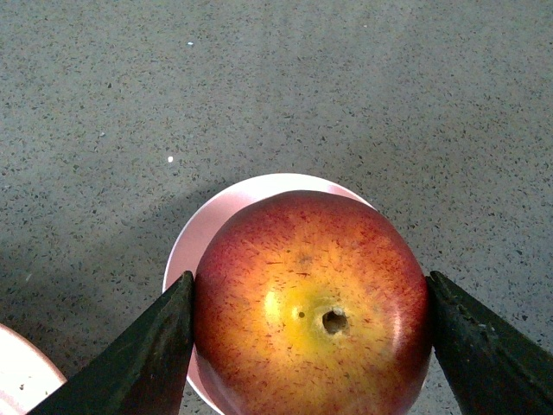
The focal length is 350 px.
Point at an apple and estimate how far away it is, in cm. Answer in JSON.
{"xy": [312, 322], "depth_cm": 8.2}
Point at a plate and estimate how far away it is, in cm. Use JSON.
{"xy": [204, 224], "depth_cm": 16.7}
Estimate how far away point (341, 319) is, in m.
0.083
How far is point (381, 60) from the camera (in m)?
0.300
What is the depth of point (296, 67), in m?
0.285
